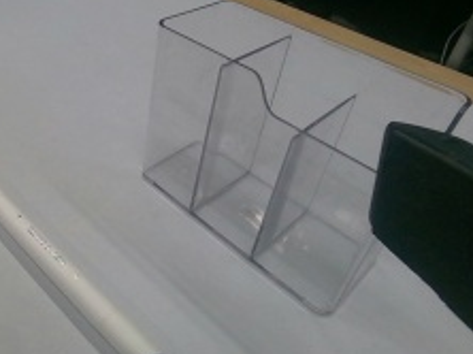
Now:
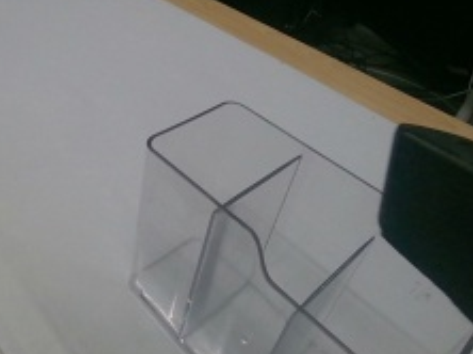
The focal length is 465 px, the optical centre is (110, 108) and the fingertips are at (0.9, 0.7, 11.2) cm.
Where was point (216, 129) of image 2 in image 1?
[217, 16]
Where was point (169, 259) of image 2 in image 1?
[176, 157]
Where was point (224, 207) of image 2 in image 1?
[232, 61]
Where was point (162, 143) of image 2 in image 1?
[173, 23]
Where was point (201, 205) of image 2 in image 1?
[210, 63]
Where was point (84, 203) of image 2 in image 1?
[95, 120]
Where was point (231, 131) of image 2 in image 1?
[230, 18]
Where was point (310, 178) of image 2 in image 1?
[300, 51]
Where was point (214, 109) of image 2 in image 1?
[213, 4]
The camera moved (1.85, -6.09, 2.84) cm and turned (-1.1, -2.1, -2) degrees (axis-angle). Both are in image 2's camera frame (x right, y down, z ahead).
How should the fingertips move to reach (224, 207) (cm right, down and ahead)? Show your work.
In image 1: (232, 61)
Lens distortion: small
Corrected for the turn = (232, 61) rotated by (1.1, 2.1, 2) degrees = (252, 56)
Disparity in y = 56 - 207 = -151 px
Pixels from centre = 56 - 108 = -52 px
Depth = (focal length * move down - pixels from centre * move ahead) / disparity = (465 * (-6.09) - (-52) * 2.84) / (-151) = (-2831.85 - (-147.68)) / (-151) = -2684.17 / (-151) = 17.8 cm
Right of the camera = (x - centre x) * depth / focal length = (224 - 110) * 17.8 / 465 = 4.4 cm
Down from the camera = (y - centre y) * depth / focal length = (207 - 108) * 17.8 / 465 = 3.8 cm
Offset = (right, down, depth) - fingertips = (4.4, 3.8, 17.8) - (0.9, 0.7, 11.2) = (3.5, 3.1, 6.6) cm
Between the fingers? no
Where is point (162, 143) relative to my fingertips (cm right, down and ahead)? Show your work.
In image 1: (173, 23)
Lens distortion: small
Corrected for the turn = (173, 23) rotated by (1.1, 2.1, 2) degrees = (194, 16)
Disparity in y = 16 - 143 = -127 px
Pixels from centre = 16 - 108 = -92 px
Depth = (focal length * move down - pixels from centre * move ahead) / disparity = (465 * (-6.09) - (-92) * 2.84) / (-127) = (-2831.85 - (-261.28)) / (-127) = -2570.57 / (-127) = 20.2 cm
Right of the camera = (x - centre x) * depth / focal length = (162 - 110) * 20.2 / 465 = 2.3 cm
Down from the camera = (y - centre y) * depth / focal length = (143 - 108) * 20.2 / 465 = 1.5 cm
Offset = (right, down, depth) - fingertips = (2.3, 1.5, 20.2) - (0.9, 0.7, 11.2) = (1.4, 0.8, 9.0) cm
Between the fingers? no
